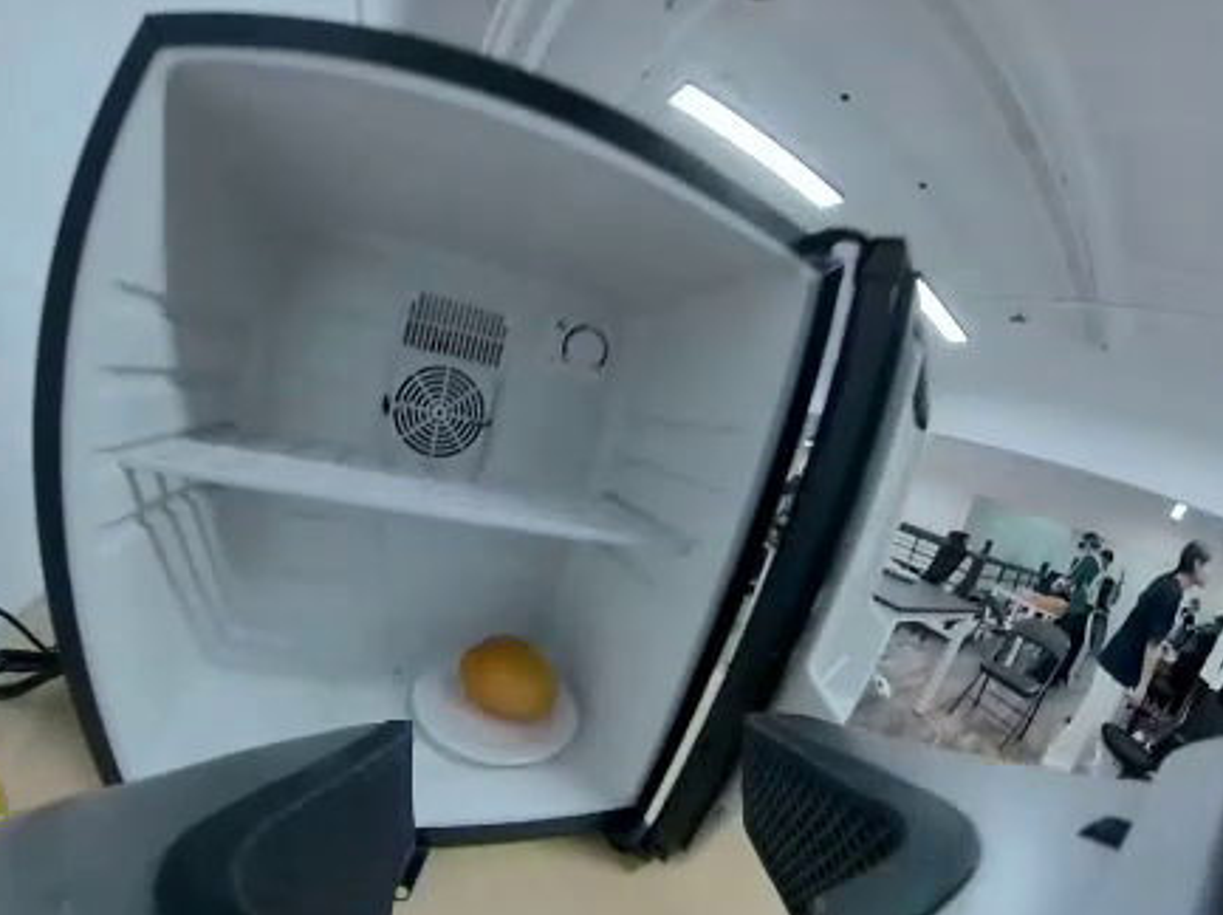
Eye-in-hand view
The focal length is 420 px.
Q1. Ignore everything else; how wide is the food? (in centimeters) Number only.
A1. 8.3

